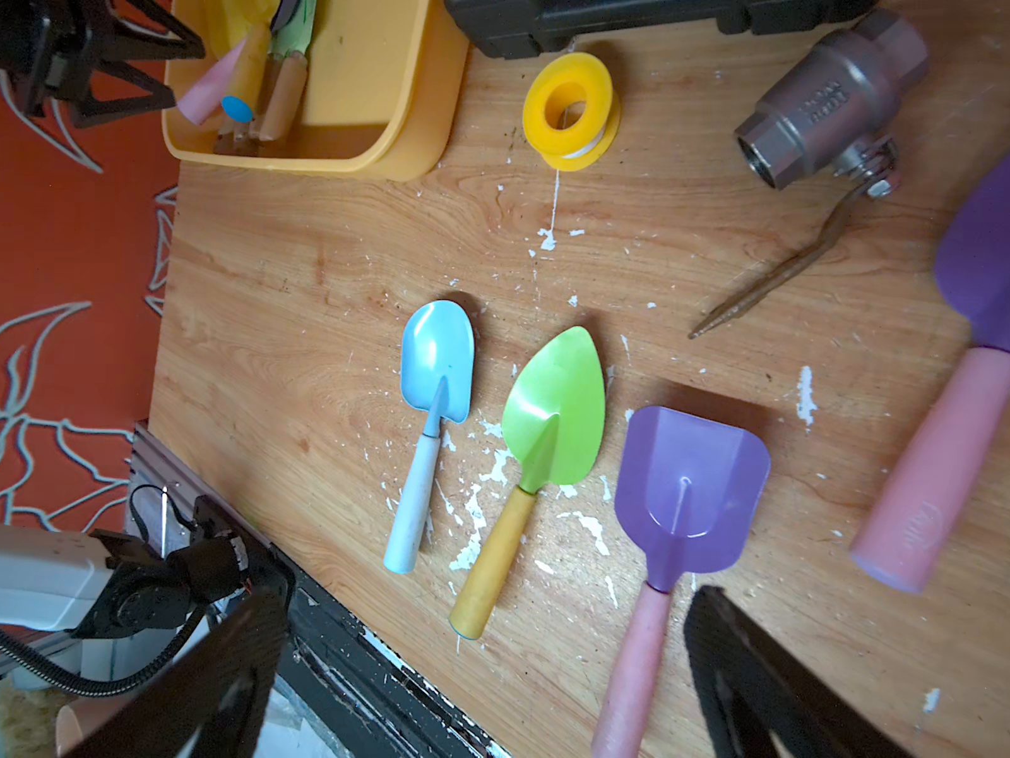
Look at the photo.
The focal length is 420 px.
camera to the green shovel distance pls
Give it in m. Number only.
0.291
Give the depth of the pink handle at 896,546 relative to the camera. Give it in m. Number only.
0.179
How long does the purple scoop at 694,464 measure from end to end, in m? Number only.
0.099
